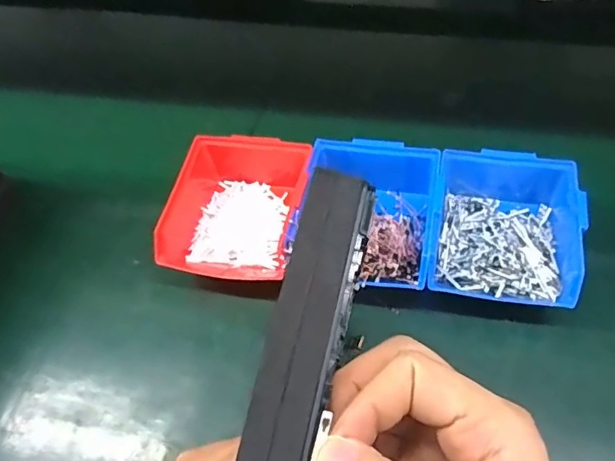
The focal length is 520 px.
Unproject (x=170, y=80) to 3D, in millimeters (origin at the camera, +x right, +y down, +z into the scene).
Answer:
(-236, -264, 951)

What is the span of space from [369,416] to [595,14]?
719 millimetres

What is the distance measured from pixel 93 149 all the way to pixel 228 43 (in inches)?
13.03

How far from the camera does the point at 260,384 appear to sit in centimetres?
18.6

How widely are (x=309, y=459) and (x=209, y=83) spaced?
2.726 feet

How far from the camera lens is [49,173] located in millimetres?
588

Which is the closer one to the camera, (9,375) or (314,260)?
(314,260)

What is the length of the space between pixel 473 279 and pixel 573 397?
12.3cm

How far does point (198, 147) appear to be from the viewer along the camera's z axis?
520 mm

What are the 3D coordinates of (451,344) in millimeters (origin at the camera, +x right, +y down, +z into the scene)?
(125, 98, 436)

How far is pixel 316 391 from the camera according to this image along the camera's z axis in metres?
0.186

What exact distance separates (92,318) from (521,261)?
15.31 inches

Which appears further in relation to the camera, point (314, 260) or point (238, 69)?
point (238, 69)

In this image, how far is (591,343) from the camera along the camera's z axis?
0.419m

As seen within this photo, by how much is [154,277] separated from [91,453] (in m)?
0.156

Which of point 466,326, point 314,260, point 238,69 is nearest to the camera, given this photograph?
point 314,260

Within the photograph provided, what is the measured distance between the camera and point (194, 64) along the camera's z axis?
0.912 meters

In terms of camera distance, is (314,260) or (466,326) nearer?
(314,260)

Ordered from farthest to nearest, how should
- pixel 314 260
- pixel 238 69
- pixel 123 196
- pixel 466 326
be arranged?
pixel 238 69 → pixel 123 196 → pixel 466 326 → pixel 314 260

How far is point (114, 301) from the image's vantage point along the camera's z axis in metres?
0.505

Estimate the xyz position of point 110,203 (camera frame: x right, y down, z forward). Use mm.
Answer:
(-203, -28, 574)

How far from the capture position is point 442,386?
0.183 m

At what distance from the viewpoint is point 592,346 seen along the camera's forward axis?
0.417 meters
